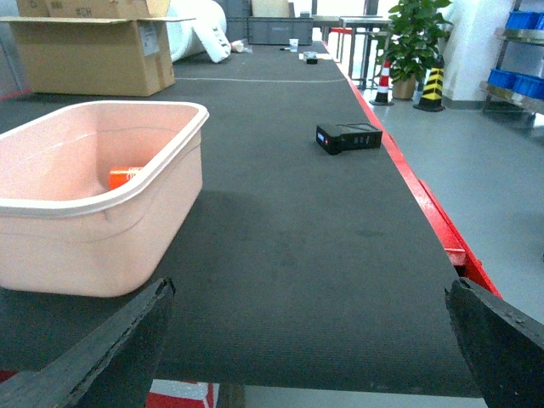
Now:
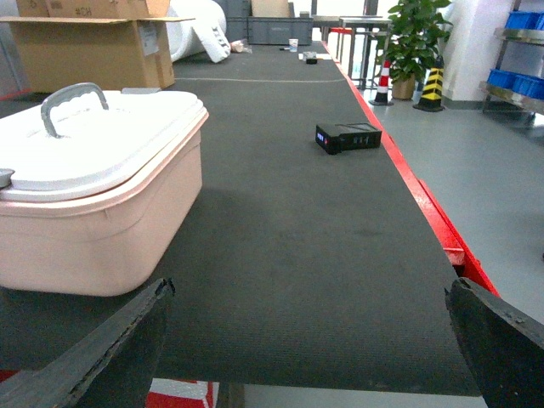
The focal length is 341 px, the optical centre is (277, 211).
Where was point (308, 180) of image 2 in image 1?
[308, 180]
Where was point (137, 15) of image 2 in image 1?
[137, 15]
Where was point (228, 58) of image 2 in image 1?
[228, 58]
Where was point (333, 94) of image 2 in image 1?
[334, 94]
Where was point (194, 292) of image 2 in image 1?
[194, 293]
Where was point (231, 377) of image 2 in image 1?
[232, 378]
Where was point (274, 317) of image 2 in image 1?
[275, 318]
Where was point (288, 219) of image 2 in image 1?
[289, 220]
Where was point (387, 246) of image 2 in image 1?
[388, 246]
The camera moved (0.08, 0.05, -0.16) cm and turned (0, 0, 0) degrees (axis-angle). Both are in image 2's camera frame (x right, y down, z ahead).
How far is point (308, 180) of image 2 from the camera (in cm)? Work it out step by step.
In image 1: (308, 180)
Lens distortion: small
With the camera's turn undone = (308, 180) rotated by (0, 0, 0) degrees = (308, 180)
Disparity in x = 308 - 308 = 0 px, too small to triangulate
Estimated depth ≈ 65.1 cm
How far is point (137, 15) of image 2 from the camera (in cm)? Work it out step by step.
In image 1: (137, 15)
Lens distortion: small
With the camera's turn undone = (137, 15) rotated by (0, 0, 0) degrees = (137, 15)
Disparity in x = 137 - 137 = 0 px, too small to triangulate
Estimated depth ≈ 119.7 cm
